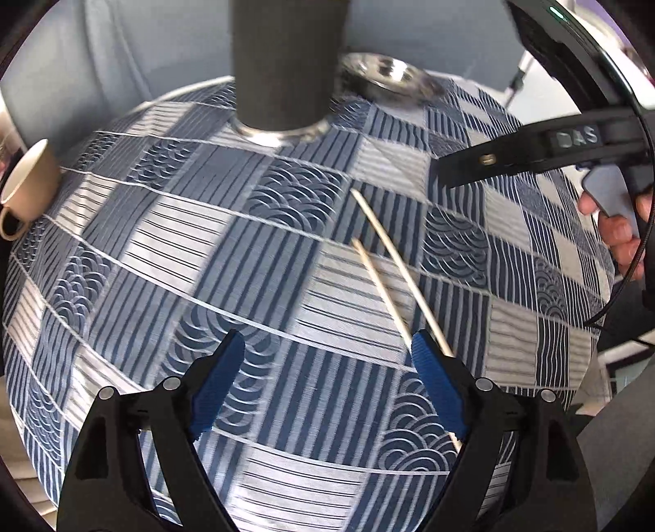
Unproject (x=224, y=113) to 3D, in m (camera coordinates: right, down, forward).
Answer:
(-0.121, -0.183, 0.242)

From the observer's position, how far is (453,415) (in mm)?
62

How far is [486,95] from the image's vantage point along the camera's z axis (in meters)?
0.445

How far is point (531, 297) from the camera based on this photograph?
0.627 feet

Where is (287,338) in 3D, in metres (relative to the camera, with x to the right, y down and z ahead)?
(-0.024, 0.044, 0.150)

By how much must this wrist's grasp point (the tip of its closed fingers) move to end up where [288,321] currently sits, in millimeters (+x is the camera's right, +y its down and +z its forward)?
(-23, 0, 24)

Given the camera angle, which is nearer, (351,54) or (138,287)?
(138,287)

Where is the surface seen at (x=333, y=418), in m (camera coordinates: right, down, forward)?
(0.004, 0.091, 0.133)

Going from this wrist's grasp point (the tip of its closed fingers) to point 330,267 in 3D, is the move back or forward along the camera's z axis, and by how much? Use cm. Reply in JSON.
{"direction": "forward", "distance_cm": 4.5}

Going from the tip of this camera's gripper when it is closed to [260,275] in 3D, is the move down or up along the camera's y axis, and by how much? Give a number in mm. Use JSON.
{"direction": "up", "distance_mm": 29}

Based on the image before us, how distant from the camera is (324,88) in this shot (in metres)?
0.195

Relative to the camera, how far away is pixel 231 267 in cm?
16.5

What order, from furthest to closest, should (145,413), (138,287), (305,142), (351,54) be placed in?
1. (351,54)
2. (305,142)
3. (138,287)
4. (145,413)

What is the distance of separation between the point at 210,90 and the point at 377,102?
0.774 feet

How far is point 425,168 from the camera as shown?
24.0 centimetres

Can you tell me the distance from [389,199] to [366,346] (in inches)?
5.01

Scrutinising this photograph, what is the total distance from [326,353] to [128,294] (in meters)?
0.149

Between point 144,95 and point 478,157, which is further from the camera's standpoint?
point 144,95

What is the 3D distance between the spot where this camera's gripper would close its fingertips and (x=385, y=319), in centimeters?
5.2

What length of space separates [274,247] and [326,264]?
3.9cm

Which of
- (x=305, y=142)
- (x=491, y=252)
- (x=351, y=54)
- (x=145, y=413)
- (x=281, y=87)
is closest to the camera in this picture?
(x=145, y=413)

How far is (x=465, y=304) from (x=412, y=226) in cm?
7.8

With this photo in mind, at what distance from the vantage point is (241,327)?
0.488 ft

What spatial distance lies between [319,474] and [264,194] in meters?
0.207

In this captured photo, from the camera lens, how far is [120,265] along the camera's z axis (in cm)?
15.0

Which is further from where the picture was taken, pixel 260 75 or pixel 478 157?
pixel 260 75

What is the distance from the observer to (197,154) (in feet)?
0.680
